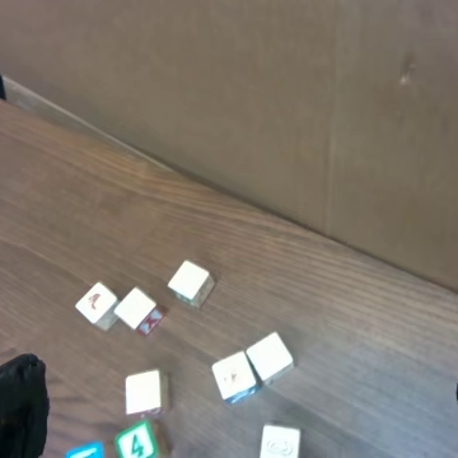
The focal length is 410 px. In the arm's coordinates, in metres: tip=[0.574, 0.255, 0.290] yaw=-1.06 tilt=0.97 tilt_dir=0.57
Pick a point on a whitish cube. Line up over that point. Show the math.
Whitish cube: pixel (270, 356)
Spot straight below the gripper: (294, 444)
Gap right in the image ≈ -0.018 m
Gap up in the image ≈ 0.068 m
Image right, in the arm's axes = (cos(yaw), sin(yaw)) = (cos(-1.06), sin(-1.06)) = (0.489, -0.872)
Image up, in the arm's axes = (-sin(yaw), cos(yaw)) = (0.872, 0.489)
Move = gap right × image right + gap up × image up = -0.018 × (0.489, -0.872) + 0.068 × (0.872, 0.489) = (0.050, 0.049) m
Target = tip + move = (0.574, 0.255) + (0.050, 0.049) = (0.624, 0.304) m
Length of the move = √(0.050² + 0.049²) = 0.070 m
Lined up before the move (within 0.02 m)? 0.070 ≥ 0.02, so no
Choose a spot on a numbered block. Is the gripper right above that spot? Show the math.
Numbered block: pixel (233, 373)
Spot straight below the gripper: (294, 444)
Gap right in the image ≈ -0.050 m
Gap up in the image ≈ 0.054 m
Image right, in the arm's axes = (cos(yaw), sin(yaw)) = (cos(-1.06), sin(-1.06)) = (0.489, -0.872)
Image up, in the arm's axes = (-sin(yaw), cos(yaw)) = (0.872, 0.489)
Move = gap right × image right + gap up × image up = -0.050 × (0.489, -0.872) + 0.054 × (0.872, 0.489) = (0.023, 0.070) m
Target = tip + move = (0.574, 0.255) + (0.023, 0.070) = (0.597, 0.325) m
Length of the move = √(0.023² + 0.070²) = 0.074 m
Lined up (within 0.02 m)? 0.074 ≥ 0.02, so no
